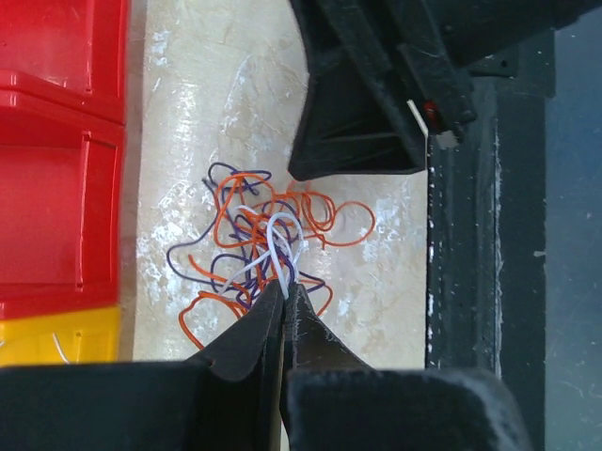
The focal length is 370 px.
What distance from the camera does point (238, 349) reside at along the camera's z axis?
0.082 m

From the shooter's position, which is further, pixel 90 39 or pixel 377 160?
pixel 90 39

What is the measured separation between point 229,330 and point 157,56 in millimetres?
263

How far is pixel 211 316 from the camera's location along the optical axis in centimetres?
27.9

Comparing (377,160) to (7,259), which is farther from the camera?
(7,259)

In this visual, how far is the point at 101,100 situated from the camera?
231mm

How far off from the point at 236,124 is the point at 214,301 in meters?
0.139

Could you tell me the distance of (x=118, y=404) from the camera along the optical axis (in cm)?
3.2

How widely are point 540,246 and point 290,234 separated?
22.6cm

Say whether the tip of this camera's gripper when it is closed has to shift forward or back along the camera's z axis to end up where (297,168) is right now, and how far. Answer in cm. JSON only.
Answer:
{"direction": "forward", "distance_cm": 6.1}

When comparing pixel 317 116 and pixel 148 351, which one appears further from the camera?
pixel 148 351

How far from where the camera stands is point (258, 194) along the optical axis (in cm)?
29.1

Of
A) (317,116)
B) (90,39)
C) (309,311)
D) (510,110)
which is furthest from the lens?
(510,110)

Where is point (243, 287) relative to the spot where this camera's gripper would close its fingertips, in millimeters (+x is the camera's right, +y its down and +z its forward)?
(-41, 22, 136)

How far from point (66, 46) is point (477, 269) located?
37.1 cm

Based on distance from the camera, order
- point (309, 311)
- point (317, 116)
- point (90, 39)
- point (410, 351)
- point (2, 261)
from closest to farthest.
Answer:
point (309, 311) < point (317, 116) < point (90, 39) < point (2, 261) < point (410, 351)

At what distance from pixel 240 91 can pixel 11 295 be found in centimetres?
20.5

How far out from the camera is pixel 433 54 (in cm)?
12.4

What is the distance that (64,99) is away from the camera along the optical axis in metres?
0.212

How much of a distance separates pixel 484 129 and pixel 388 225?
125 millimetres

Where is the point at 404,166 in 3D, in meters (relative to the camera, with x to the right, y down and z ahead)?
(0.046, -0.029, 0.172)

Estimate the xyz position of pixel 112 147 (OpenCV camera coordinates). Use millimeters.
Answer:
(-129, -53, 240)

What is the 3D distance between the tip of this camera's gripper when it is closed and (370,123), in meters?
0.086

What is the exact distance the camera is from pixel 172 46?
28.4cm

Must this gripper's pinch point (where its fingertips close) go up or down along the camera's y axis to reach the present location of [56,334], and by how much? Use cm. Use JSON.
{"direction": "down", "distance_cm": 3.8}

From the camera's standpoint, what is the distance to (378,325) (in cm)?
30.4

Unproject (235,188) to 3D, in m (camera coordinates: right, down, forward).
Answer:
(-0.056, -0.031, 0.287)
